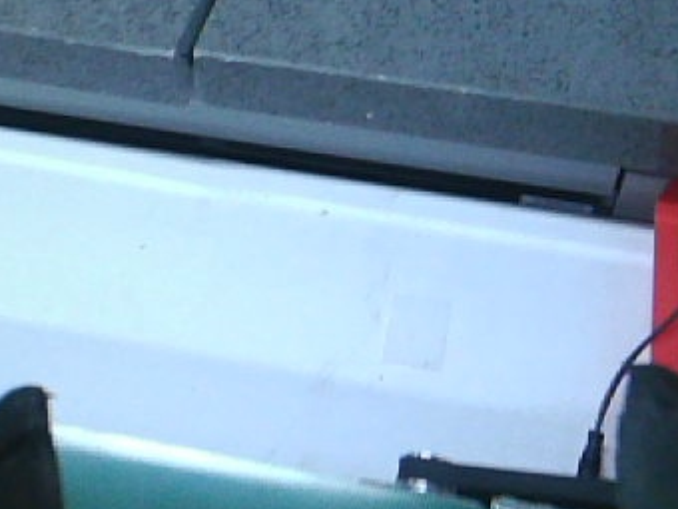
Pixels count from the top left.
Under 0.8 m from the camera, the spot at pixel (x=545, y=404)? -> Yes
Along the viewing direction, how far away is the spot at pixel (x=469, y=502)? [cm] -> The z-distance from the camera to the spot at pixel (x=469, y=502) is 37.7 cm.
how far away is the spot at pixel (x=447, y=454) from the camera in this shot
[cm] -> The distance between the lens and the spot at pixel (x=447, y=454) is 45.5 cm.
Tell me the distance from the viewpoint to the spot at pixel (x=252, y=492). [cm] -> From the lens, the spot at pixel (x=252, y=492) is about 37.8 cm away.
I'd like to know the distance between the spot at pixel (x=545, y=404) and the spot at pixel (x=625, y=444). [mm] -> A string stretched from the spot at pixel (x=545, y=404) to the spot at pixel (x=625, y=444) would measure 366 mm.
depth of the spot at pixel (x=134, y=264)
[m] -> The depth of the spot at pixel (x=134, y=264) is 0.519 m.
